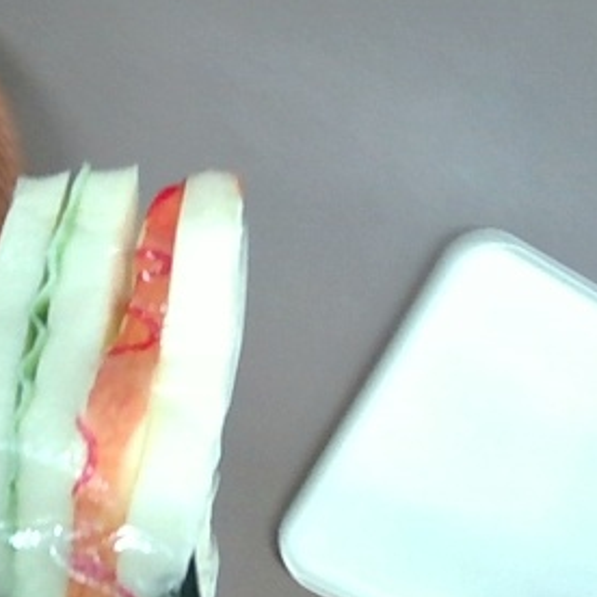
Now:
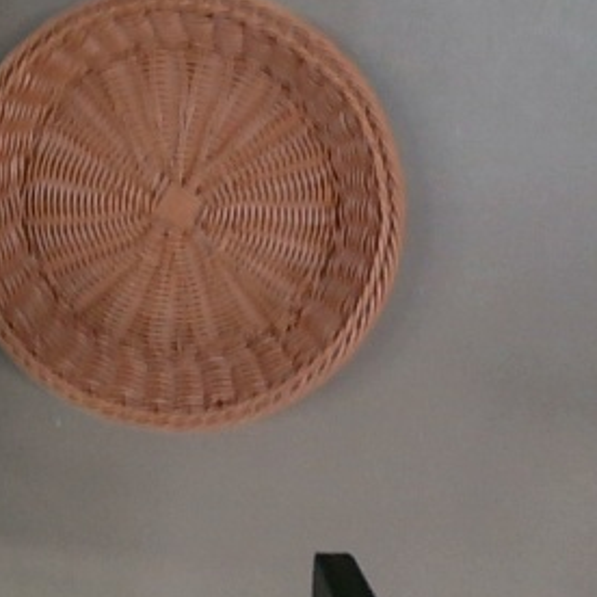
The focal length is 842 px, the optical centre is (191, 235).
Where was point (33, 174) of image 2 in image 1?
out of view
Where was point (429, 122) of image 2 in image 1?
hidden
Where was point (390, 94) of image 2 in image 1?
[56, 135]
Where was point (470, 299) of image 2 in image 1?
hidden
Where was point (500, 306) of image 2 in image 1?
hidden
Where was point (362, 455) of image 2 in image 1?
out of view
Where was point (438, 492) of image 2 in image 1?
hidden
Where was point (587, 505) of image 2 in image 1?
out of view
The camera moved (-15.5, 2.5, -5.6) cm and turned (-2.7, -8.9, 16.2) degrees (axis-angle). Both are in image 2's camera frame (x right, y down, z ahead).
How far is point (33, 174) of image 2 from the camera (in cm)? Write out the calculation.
In image 1: out of view, so can't triangulate
Estimated depth: about 58.1 cm
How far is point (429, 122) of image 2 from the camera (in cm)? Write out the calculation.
In image 1: hidden, so can't triangulate
Estimated depth: about 57.1 cm
